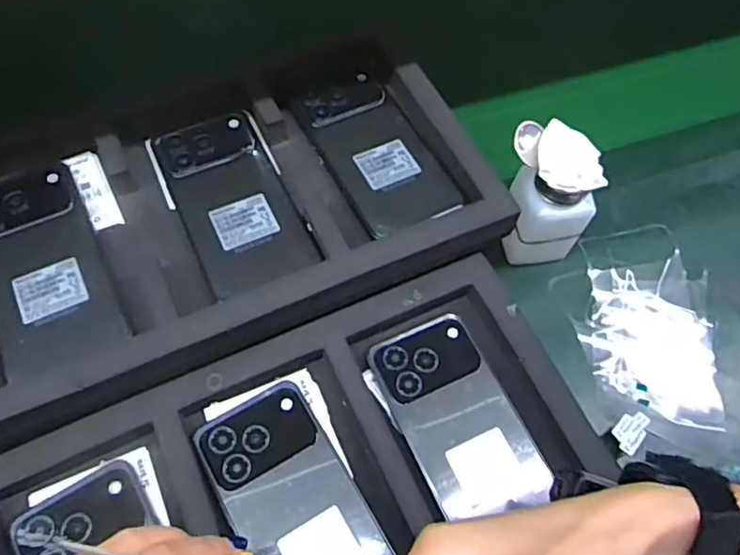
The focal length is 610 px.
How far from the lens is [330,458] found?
0.389m

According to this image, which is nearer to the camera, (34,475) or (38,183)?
(34,475)

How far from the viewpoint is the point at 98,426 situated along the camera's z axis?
15.01 inches

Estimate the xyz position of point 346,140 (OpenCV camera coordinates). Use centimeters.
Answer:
(-1.8, -10.5, 46.8)

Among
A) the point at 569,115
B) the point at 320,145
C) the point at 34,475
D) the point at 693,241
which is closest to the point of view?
the point at 34,475

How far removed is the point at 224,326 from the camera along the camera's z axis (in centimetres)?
37.3

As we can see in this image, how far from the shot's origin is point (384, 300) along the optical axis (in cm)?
42.7

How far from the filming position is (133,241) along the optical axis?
42.6 cm

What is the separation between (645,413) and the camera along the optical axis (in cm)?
46.6

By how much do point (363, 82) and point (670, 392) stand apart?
0.347 metres

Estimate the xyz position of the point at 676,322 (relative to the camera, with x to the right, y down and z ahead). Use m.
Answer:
(0.248, 0.036, 0.491)

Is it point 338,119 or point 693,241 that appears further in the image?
point 693,241

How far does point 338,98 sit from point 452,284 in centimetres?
17.5

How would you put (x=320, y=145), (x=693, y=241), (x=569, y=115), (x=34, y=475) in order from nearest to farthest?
(x=34, y=475) → (x=320, y=145) → (x=693, y=241) → (x=569, y=115)

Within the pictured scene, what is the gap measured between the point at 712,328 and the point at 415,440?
0.903ft

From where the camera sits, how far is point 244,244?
1.371ft

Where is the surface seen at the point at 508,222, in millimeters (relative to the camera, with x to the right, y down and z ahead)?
(98, -39, 432)

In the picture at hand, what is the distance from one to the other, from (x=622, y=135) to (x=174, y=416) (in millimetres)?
477

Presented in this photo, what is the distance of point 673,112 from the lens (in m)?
0.611

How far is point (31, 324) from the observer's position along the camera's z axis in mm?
385

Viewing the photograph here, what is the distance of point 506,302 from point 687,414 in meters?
0.180

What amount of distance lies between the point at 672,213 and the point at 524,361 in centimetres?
24.4
